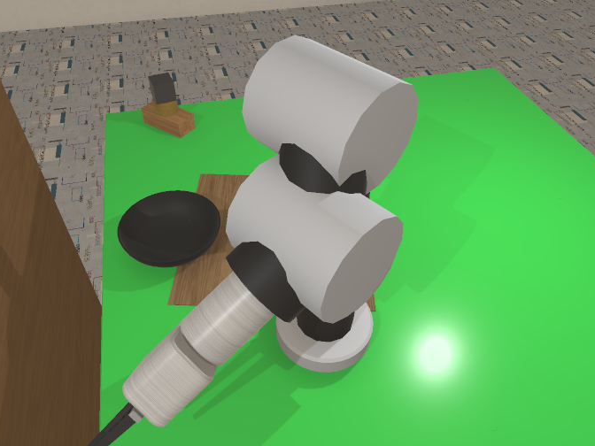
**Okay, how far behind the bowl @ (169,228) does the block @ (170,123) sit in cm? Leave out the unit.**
19.2

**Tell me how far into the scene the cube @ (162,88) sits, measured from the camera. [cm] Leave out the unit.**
102.2

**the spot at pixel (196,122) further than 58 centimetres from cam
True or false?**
True

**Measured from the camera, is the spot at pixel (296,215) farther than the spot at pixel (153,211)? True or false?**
False

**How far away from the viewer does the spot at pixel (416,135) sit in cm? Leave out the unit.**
110.7

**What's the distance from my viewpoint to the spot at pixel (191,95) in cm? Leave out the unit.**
280.6

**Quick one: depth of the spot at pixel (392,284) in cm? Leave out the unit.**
80.3

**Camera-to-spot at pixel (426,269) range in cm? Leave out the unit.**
82.8

